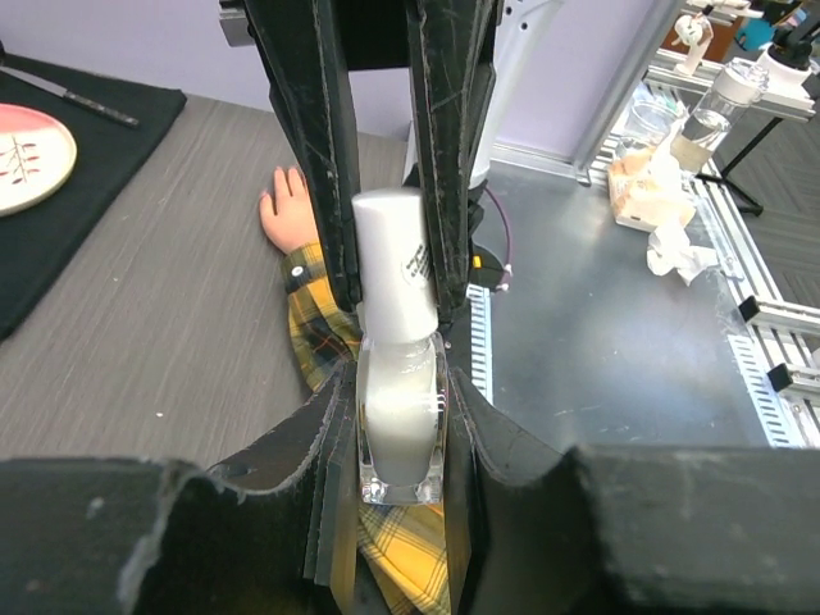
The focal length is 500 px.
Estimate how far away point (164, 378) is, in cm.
47.7
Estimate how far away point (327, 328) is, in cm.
50.1
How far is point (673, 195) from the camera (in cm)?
74.2
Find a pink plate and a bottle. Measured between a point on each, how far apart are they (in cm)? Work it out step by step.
Pink plate: pixel (39, 147), depth ≈ 60.7 cm
Bottle: pixel (738, 86), depth ≈ 75.3 cm
Gap in the image plane ≈ 96.1 cm
Depth gap = 75.3 - 60.7 = 14.6 cm
Total distance = sqrt(gap in the image plane^2 + depth gap^2) = sqrt(96.1^2 + 14.6^2) = 97.2 cm
